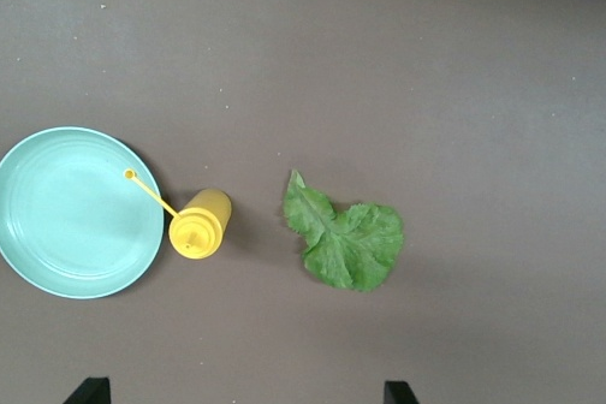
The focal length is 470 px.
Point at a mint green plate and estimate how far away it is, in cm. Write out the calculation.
Pixel: (75, 226)
Endpoints: (75, 128), (75, 297)
Size in the image = 297 - 128 = 169 px
Real size ≈ 19.7 cm
Distance from the camera = focal length × real size / size in the image = 470 × 19.7 / 169 = 54.8 cm
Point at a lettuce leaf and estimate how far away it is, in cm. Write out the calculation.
Pixel: (355, 244)
Endpoints: (286, 217), (394, 260)
Size in the image = √((394 - 286)² + (260 - 217)²) = 116 px
Real size ≈ 14.2 cm
Distance from the camera = focal length × real size / size in the image = 470 × 14.2 / 116 = 57.5 cm
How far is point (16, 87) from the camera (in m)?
0.524
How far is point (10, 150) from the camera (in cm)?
53.7
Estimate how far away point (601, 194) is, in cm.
56.7
